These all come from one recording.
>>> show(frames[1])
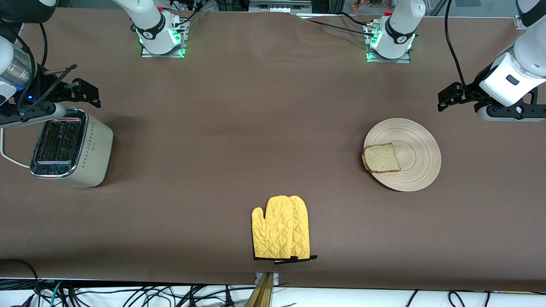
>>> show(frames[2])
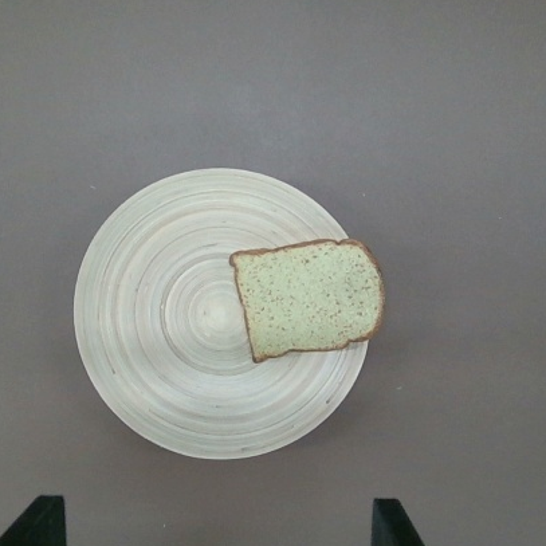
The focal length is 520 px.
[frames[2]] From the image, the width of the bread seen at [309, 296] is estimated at 14.0 cm.
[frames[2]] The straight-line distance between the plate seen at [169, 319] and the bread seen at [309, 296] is 15.1 cm.
